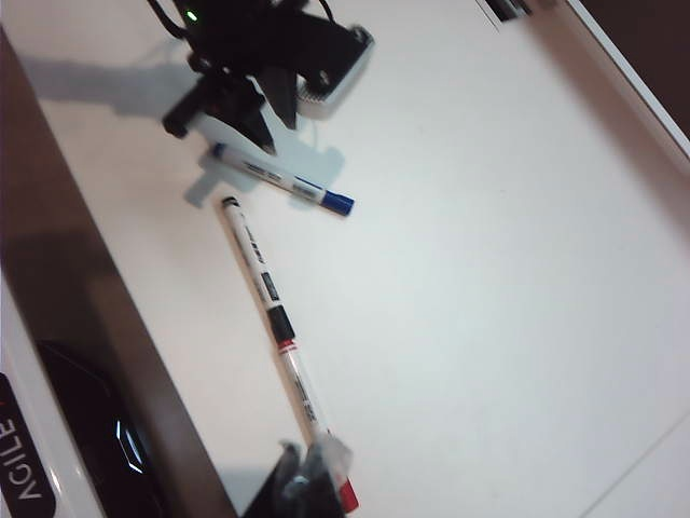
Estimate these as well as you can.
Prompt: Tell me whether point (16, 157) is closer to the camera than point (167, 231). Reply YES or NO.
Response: NO

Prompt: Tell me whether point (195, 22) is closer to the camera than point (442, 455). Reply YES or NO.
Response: YES

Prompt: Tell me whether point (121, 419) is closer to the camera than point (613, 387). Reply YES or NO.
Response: NO

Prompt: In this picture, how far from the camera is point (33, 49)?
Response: Its depth is about 464 mm.

